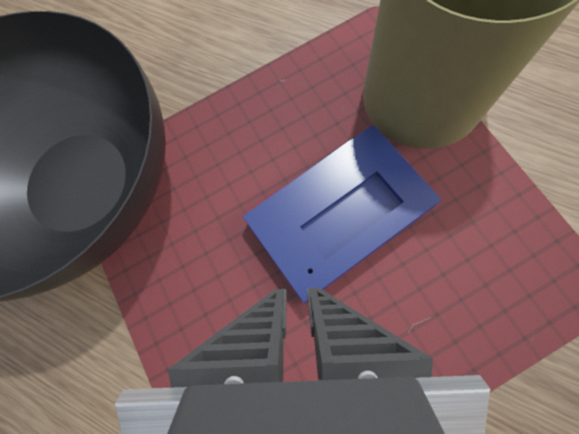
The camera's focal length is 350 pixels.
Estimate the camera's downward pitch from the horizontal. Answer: 74 deg.
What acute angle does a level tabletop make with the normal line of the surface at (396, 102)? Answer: 0 deg.
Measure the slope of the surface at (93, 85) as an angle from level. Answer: 41 deg.
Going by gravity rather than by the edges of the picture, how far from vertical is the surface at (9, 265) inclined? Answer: 52 deg.
